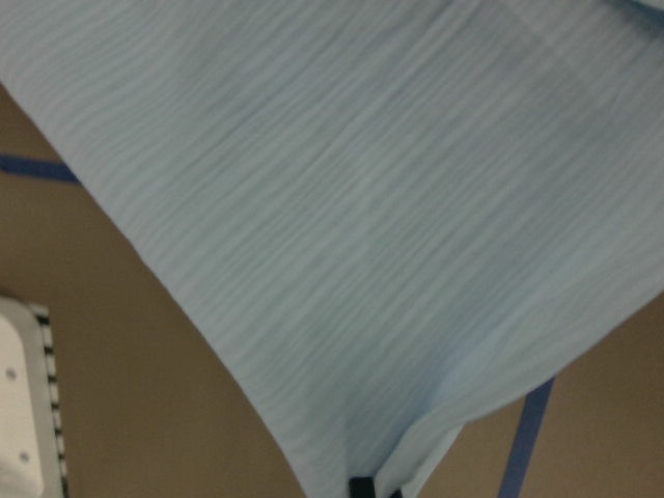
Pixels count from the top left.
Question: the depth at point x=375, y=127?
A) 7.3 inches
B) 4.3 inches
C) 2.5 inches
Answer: A)

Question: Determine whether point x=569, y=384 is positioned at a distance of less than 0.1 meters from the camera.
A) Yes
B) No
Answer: B)

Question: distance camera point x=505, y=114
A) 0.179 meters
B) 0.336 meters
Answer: A)

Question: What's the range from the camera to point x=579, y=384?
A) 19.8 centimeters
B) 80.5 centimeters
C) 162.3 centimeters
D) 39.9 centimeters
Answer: A)

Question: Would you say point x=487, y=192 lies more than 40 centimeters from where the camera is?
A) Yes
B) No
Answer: B)

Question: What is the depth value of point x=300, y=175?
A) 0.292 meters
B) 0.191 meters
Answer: B)

